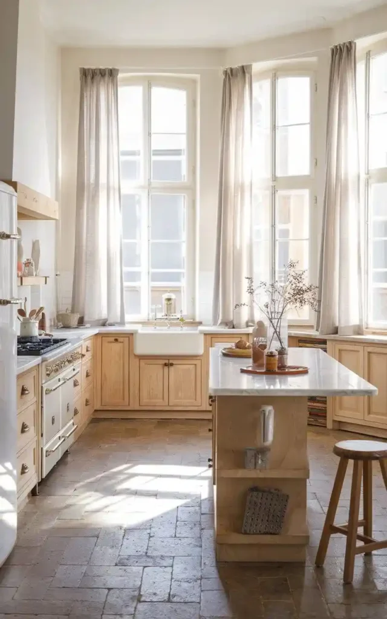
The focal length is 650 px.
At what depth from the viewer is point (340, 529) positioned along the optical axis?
3.10 metres

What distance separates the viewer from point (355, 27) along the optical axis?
19.6 feet

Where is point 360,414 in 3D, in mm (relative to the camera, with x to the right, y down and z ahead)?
(1478, 933, 5738)

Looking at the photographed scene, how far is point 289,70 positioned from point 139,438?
4.00 metres

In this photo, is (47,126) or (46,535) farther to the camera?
(47,126)

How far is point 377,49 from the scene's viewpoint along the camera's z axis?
238 inches

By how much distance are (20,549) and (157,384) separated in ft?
10.2

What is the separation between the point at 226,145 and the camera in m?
6.63

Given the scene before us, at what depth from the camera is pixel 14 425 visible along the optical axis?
332cm

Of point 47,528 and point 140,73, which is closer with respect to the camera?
point 47,528

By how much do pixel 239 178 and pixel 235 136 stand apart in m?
0.43

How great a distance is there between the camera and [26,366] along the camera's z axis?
148 inches

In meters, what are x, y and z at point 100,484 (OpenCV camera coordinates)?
(-0.63, 1.18, 4.39)

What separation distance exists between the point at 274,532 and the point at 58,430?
6.76ft

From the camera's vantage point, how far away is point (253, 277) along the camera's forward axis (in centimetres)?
670

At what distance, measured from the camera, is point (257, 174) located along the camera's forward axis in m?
6.86

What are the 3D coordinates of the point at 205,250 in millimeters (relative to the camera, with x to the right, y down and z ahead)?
(133, -631, 6945)

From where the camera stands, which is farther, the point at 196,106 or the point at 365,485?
the point at 196,106

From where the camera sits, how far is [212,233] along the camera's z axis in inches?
273

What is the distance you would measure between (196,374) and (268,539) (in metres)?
3.26

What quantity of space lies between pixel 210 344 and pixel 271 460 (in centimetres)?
327
